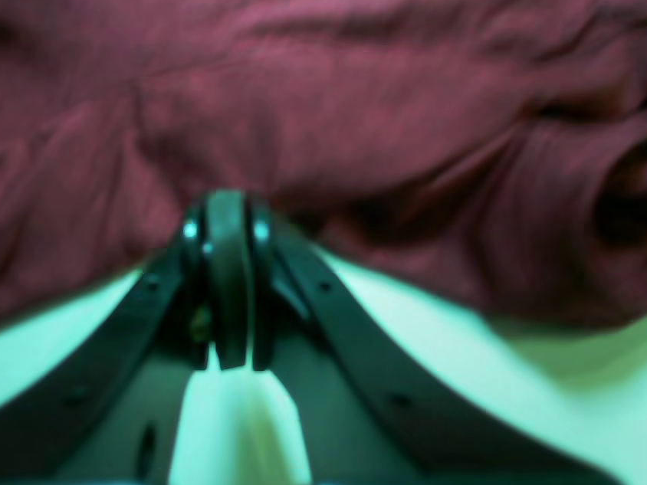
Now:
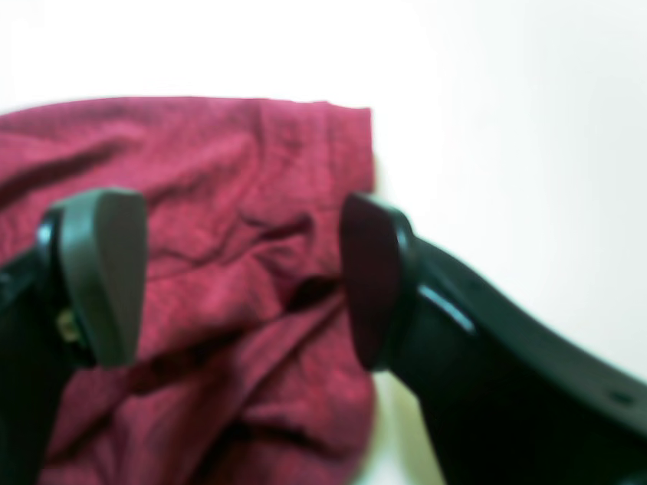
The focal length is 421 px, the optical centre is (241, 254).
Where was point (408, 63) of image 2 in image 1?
out of view
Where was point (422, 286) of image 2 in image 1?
on the gripper
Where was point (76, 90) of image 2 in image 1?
out of view
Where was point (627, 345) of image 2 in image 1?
out of view
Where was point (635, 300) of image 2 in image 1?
out of view
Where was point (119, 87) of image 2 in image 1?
out of view
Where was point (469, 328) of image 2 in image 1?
on the gripper
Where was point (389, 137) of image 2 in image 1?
out of view
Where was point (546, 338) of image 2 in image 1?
on the gripper
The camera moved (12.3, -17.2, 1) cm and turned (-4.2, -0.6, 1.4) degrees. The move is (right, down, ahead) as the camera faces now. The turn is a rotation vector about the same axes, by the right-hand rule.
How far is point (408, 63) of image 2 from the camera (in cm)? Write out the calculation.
Same point in image 1: out of view, so can't triangulate
Estimated depth ≈ 19.0 cm
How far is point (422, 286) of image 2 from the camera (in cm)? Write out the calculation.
Same point in image 1: it moves with the camera, so can't triangulate
Estimated depth ≈ 8.0 cm
